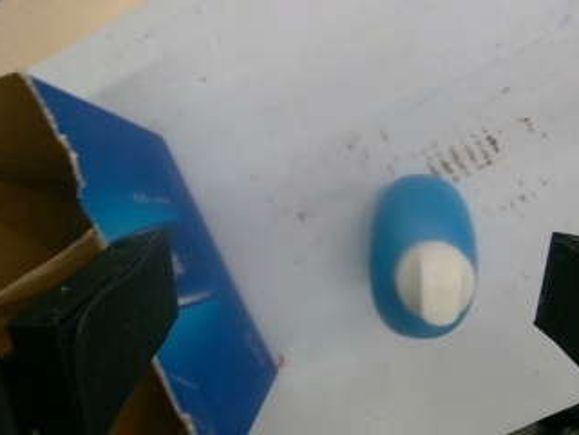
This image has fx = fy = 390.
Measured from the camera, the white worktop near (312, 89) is 355 mm away.
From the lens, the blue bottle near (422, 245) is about 167 mm away.
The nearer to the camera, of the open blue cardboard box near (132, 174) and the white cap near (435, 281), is the white cap.
